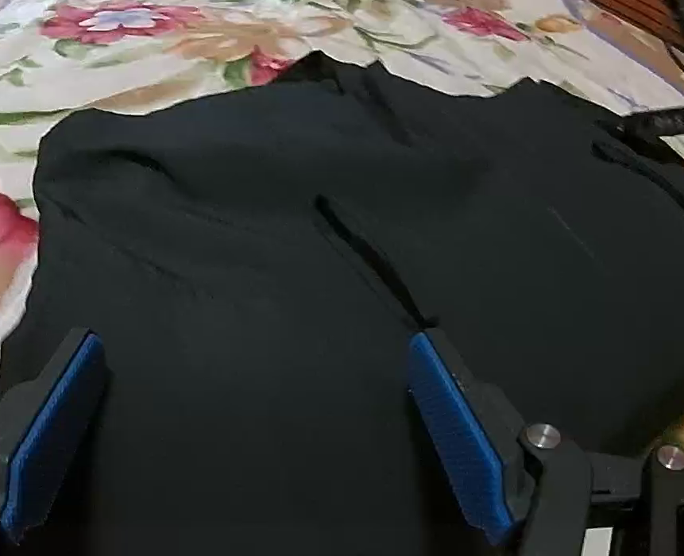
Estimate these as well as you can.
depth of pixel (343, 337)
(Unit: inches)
6.6 inches, roughly.
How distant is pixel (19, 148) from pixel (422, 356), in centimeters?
Looks like 30.2 centimeters.
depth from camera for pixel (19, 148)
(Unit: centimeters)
27.5 centimeters or so.
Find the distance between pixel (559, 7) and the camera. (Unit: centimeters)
71.4 centimeters, roughly.
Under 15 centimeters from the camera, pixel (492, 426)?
yes
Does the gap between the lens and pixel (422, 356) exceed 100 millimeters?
yes
